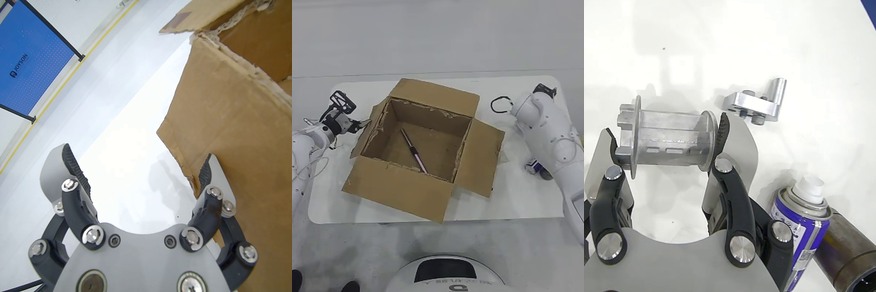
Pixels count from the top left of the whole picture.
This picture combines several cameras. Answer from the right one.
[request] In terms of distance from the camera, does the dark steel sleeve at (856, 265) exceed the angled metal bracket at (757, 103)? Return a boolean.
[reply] true
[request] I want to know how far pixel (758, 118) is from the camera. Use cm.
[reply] 14.6 centimetres
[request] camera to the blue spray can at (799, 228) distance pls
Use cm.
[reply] 16.4 centimetres
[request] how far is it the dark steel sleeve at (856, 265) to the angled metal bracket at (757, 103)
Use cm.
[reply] 15.1 centimetres
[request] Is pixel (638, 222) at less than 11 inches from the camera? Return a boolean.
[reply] true
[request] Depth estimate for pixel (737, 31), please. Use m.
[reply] 0.133 metres
